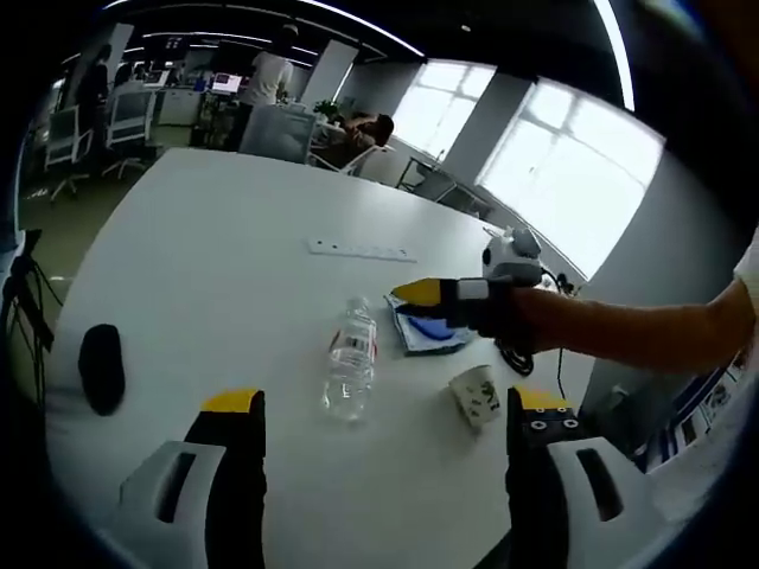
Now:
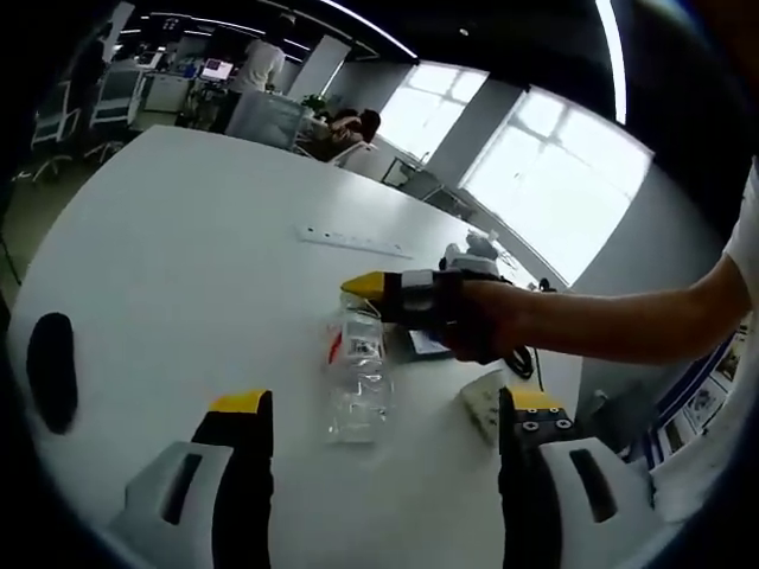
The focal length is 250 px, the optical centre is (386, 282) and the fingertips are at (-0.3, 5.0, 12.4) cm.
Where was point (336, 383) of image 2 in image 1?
[332, 379]
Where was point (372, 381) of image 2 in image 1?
[363, 376]
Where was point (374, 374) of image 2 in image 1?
[365, 370]
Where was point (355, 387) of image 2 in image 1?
[348, 382]
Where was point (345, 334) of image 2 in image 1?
[342, 336]
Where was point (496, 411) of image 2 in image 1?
[478, 404]
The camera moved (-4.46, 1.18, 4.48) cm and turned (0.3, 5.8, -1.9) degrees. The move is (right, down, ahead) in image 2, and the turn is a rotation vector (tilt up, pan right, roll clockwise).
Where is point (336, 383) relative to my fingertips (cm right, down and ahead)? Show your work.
In image 1: (332, 379)
Lens distortion: small
Corrected for the turn = (332, 379) rotated by (-0.3, -5.8, 1.9) degrees = (301, 381)
Shift in x = 301 - 336 = -35 px
Pixels from centre = 301 - 386 = -85 px
Depth = (focal length × move right - pixels from centre × move ahead) / shift = (250 × (-4.46) - (-85) × 4.48) / (-35) = (-1115 - (-380.8)) / (-35) = -734.2 / (-35) = 21.0 cm
Right of the camera ≈ -4.5 cm
Down from the camera ≈ 9.1 cm
From the fingertips = (right, down, depth) - fingertips = (-4.5, 9.1, 21.0) - (-0.3, 5.0, 12.4) = (-4.2, 4.1, 8.6) cm
Between the fingers? no
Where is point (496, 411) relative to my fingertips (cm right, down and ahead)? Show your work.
In image 1: (478, 404)
Lens distortion: too large to triangulate
Estimated depth ≈ 26.0 cm
Right of the camera ≈ 13.7 cm
Down from the camera ≈ 16.1 cm
From the fingertips = (right, down, depth) - fingertips = (13.7, 16.1, 26.0) - (-0.3, 5.0, 12.4) = (14.0, 11.1, 13.6) cm
Between the fingers? no
